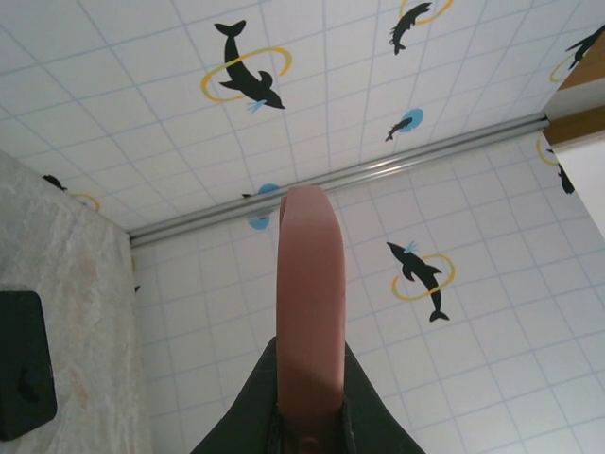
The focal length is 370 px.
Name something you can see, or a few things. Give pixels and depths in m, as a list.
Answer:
- case (311, 285): 0.063 m

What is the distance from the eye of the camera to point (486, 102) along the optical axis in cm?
73.1

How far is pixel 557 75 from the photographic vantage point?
713mm

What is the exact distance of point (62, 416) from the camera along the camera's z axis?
444 millimetres

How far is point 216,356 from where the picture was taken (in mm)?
731

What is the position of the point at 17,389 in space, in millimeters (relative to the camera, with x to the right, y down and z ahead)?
(-295, 166, 381)

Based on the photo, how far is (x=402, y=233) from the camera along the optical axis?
78.6cm

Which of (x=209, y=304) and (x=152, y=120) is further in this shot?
(x=209, y=304)

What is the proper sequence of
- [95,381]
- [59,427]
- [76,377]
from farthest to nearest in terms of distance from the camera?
[95,381]
[76,377]
[59,427]

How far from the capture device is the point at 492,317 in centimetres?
71.6

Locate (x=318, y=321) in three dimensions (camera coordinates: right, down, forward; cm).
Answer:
(0.3, 1.6, 6.3)

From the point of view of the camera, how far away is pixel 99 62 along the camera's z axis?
0.421 m

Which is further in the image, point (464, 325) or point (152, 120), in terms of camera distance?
point (464, 325)

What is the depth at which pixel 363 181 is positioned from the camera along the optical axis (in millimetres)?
821

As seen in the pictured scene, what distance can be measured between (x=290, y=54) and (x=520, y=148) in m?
0.613

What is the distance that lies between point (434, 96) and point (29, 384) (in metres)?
0.724

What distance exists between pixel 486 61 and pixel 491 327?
483 mm

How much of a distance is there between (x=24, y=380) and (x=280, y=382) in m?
0.460
